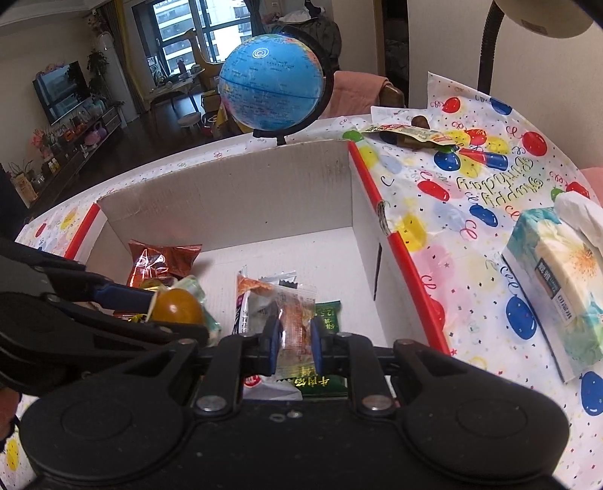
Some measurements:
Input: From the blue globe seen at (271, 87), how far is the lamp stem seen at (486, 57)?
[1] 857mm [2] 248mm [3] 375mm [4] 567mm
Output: [3] 375mm
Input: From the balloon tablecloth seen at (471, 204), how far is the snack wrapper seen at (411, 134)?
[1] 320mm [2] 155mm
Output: [2] 155mm
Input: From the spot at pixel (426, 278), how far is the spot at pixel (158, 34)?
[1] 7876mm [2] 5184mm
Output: [2] 5184mm
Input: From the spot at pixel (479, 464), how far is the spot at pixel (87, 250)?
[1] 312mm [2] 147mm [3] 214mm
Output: [1] 312mm
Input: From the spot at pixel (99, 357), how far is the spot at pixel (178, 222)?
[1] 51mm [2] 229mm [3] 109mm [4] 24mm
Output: [2] 229mm
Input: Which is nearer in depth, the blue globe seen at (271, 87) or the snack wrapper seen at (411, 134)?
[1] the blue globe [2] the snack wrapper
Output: [1] the blue globe
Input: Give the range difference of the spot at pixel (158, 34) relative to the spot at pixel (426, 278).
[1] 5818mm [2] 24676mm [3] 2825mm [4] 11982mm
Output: [3] 2825mm
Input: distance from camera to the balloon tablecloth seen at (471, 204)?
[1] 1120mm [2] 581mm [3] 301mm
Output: [3] 301mm
